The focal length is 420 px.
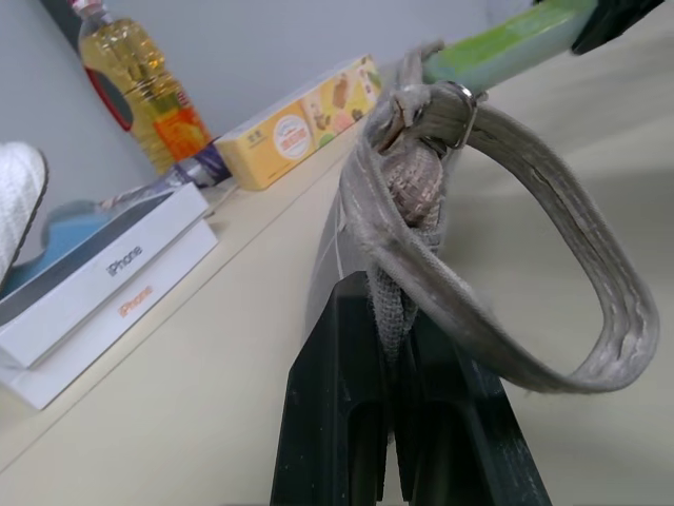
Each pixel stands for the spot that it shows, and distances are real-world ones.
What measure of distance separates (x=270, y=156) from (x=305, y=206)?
111 millimetres

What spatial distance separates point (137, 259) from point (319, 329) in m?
0.281

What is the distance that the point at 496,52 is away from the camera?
16.1 centimetres

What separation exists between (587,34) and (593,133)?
0.291ft

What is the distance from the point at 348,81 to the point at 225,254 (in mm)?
269

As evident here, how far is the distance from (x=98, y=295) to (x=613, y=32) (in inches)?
12.85

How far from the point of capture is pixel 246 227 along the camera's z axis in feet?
1.215

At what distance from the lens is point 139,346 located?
0.277 metres

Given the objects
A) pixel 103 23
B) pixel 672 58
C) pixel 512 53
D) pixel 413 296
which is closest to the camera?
pixel 413 296

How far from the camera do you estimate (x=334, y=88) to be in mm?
473

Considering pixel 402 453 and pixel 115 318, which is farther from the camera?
pixel 115 318

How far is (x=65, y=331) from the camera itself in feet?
0.886

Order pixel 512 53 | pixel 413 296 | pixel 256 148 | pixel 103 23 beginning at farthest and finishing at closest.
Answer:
pixel 103 23 > pixel 256 148 > pixel 512 53 > pixel 413 296

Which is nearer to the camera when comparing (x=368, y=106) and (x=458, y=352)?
(x=458, y=352)

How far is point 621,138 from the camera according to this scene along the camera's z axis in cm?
22.3

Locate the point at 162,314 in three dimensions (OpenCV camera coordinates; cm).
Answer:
(-12.6, 4.3, 30.3)

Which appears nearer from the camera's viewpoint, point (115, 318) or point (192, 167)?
point (115, 318)

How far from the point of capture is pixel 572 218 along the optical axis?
0.075m

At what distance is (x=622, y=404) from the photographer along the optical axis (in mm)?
114

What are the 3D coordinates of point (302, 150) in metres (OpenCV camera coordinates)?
(-0.036, -0.115, 0.456)

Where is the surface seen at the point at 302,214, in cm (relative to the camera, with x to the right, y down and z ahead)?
(-2.7, -3.3, 34.0)

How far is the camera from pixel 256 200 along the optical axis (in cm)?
41.9
